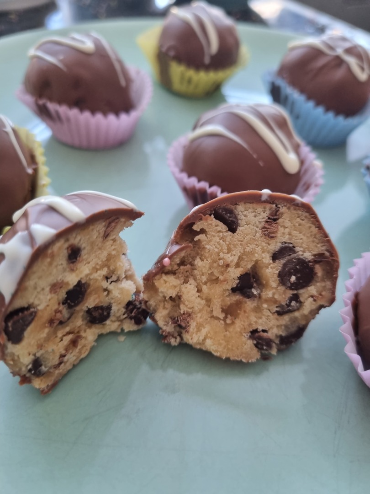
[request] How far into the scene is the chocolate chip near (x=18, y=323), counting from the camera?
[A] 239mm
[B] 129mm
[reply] [B]
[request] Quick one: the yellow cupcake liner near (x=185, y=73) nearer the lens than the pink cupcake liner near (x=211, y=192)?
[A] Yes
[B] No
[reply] [B]
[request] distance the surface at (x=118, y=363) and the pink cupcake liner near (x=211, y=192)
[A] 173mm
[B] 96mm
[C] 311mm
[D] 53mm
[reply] [D]
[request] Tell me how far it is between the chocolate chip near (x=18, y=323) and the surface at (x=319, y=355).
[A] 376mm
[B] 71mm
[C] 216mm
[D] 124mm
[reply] [B]
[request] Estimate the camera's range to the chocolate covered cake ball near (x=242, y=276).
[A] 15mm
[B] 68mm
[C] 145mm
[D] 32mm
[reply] [C]
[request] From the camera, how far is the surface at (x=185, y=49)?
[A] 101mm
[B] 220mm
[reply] [B]
